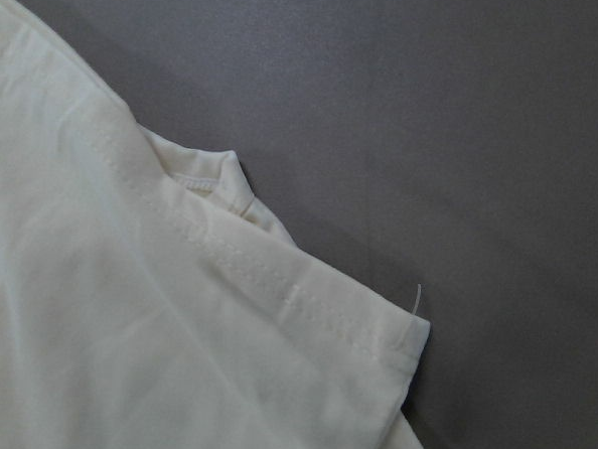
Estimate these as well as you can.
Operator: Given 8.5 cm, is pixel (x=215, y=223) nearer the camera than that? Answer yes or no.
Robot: No.
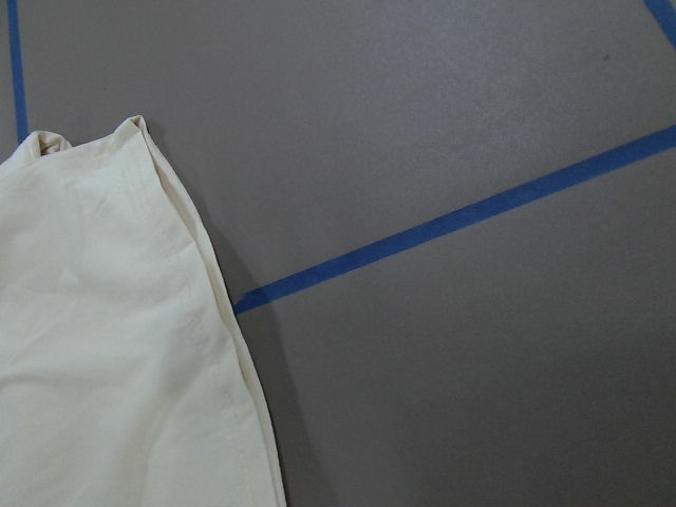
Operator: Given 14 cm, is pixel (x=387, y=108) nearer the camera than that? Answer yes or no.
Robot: No.
